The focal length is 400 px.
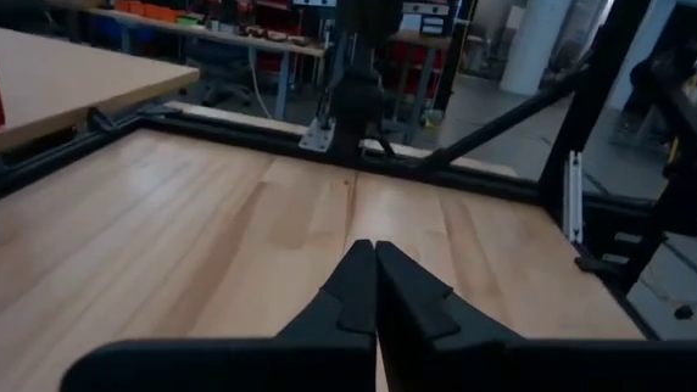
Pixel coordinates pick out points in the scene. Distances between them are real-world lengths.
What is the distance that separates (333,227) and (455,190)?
28.7 cm

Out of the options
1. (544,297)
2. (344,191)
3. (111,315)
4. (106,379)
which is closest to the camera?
(106,379)

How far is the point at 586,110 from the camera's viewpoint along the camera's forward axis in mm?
628

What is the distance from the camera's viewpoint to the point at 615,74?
600 mm

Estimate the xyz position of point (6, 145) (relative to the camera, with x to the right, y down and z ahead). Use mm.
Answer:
(-453, -67, 516)

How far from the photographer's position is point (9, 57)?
81.3cm

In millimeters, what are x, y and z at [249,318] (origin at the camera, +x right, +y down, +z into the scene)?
(-89, 109, 351)

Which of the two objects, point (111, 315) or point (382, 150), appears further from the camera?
point (382, 150)

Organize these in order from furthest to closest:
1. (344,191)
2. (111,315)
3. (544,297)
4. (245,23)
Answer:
(245,23) → (344,191) → (544,297) → (111,315)

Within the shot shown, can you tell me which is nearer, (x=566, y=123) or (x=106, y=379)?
(x=106, y=379)

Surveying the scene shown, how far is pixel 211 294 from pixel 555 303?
378 mm

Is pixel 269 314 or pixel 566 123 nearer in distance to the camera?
pixel 269 314

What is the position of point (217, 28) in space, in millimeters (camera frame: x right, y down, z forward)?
(-977, -1248, 2915)

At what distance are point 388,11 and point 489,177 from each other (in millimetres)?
431

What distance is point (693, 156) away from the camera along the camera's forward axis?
2.137ft

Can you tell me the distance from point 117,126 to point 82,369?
0.72 m

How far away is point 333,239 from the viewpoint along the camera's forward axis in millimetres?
491

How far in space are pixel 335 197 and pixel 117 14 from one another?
10.029ft

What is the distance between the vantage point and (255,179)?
1.964ft

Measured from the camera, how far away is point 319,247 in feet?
1.54

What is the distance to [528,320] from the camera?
1.370ft

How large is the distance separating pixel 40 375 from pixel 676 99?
921 millimetres

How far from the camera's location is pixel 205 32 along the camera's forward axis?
2.79 meters
